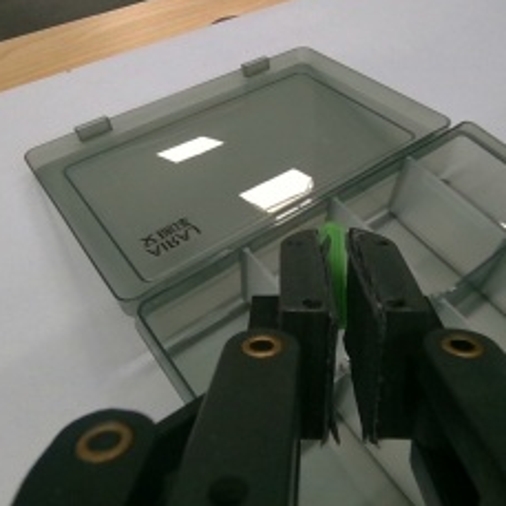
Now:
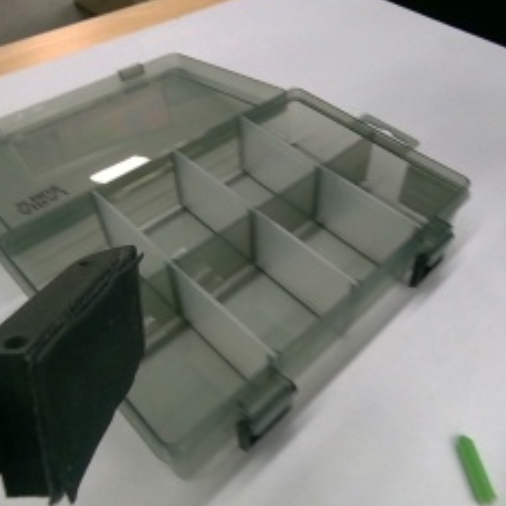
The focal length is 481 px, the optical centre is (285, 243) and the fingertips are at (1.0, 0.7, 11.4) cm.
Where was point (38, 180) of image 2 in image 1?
[163, 205]
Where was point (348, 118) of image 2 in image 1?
out of view
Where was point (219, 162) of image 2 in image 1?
[369, 202]
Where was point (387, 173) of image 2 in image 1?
out of view
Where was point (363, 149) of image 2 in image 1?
out of view
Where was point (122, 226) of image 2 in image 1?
[266, 284]
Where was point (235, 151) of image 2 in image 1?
[388, 191]
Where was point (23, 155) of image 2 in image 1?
[142, 167]
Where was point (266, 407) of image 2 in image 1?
out of view
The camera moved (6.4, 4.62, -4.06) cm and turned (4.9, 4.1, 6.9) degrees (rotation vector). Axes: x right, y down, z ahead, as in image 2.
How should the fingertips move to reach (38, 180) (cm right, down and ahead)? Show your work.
Match in image 1: (163, 205)
Lens distortion: small
Without the rotation = (163, 205) rotated by (-4.9, -4.1, -6.9) degrees = (125, 263)
Disparity in x = 125 − 38 = 87 px
Pixels from centre = 125 − 285 = -160 px
Depth = (focal length × move right − pixels from centre × move ahead) ÷ disparity = (481 × 6.4 − (-160) × (-4.06)) ÷ 87 = (3078.4 − 649.6) ÷ 87 = 2428.8 ÷ 87 = 27.9 cm
Right of the camera = (x − centre x) × depth ÷ focal length = (38 − 285) × 27.9 ÷ 481 = -14.3 cm
Down from the camera = (y − centre y) × depth ÷ focal length = (180 − 243) × 27.9 ÷ 481 = -3.7 cm
From the fingertips = (right, down, depth) − fingertips = (-14.3, -3.7, 27.9) − (1.0, 0.7, 11.4) = (-15.3, -4.4, 16.5) cm
Would the fingertips close on that exact spot? no
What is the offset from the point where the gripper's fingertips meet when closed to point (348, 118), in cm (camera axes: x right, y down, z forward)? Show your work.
Match in image 1: out of view, so can't triangulate
Depth by eye ≈ 28.6 cm
Right of the camera = (x − centre x) × depth ÷ focal length = (348 − 285) × 28.6 ÷ 481 = 3.7 cm
Down from the camera = (y − centre y) × depth ÷ focal length = (118 − 243) × 28.6 ÷ 481 = -7.4 cm
From the fingertips = (right, down, depth) − fingertips = (3.7, -7.4, 28.6) − (1.0, 0.7, 11.4) = (2.7, -8.1, 17.2) cm
Would the fingertips close on that exact spot? no
